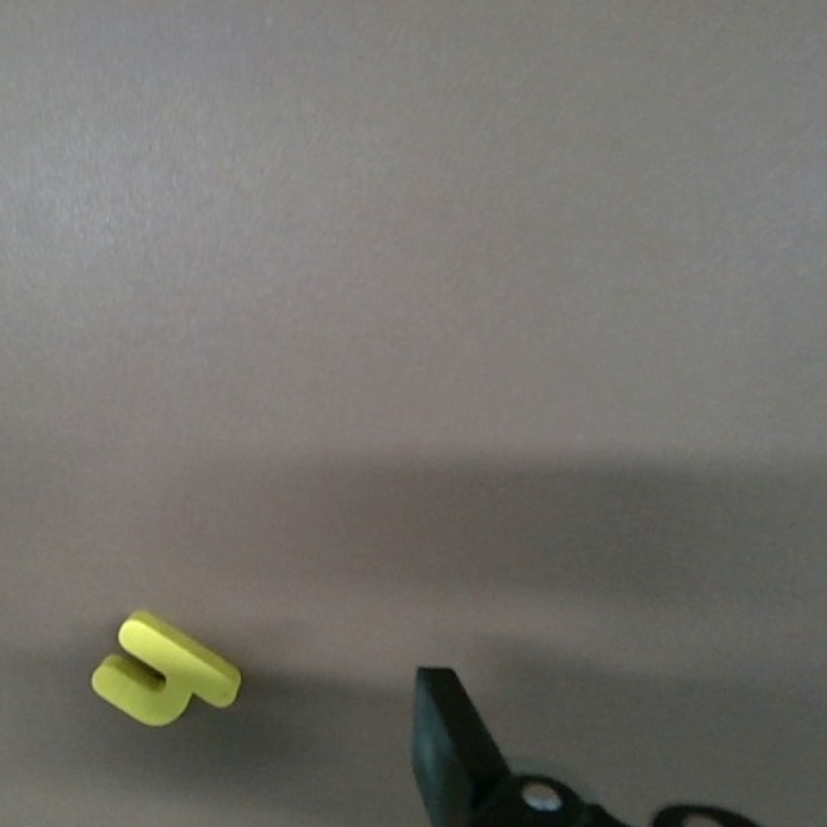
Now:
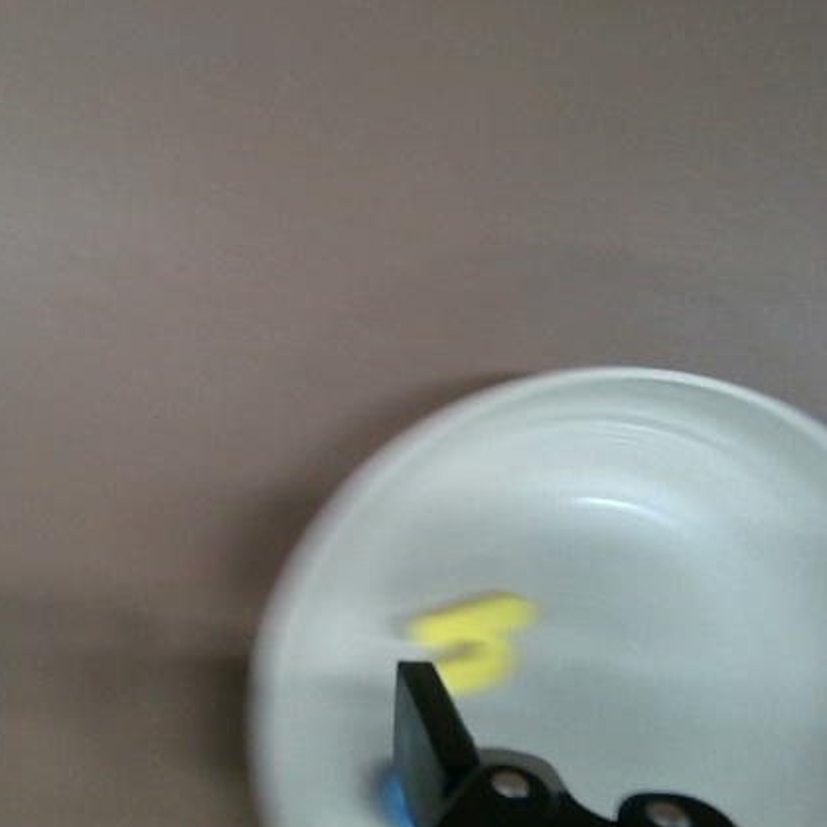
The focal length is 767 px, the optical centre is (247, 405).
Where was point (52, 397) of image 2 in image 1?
[677, 142]
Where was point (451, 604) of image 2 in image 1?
out of view
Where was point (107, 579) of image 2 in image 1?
[775, 378]
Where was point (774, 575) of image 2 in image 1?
out of view
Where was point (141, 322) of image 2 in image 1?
[801, 18]
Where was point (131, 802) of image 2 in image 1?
out of view
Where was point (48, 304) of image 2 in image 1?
[661, 17]
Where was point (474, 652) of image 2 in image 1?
out of view
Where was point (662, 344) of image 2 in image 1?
out of view
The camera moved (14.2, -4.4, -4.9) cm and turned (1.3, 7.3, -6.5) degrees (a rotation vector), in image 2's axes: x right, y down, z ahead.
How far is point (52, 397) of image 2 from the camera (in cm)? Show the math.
Same point in image 1: (677, 142)
Lens distortion: small
With the camera's turn undone = (677, 142) rotated by (-1.3, -7.3, 6.5) degrees = (578, 218)
Parallax in x = 578 - 52 = 526 px
Pixels from centre = 578 - 247 = 331 px
Depth = (focal length * move right - pixels from centre * move ahead) / parallax = (767 * 14.2 - 331 * (-4.9)) / 526 = (10891.4 - (-1621.9)) / 526 = 12513.3 / 526 = 23.8 cm
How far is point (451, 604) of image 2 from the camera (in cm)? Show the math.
Same point in image 1: out of view, so can't triangulate
Depth: about 23.1 cm
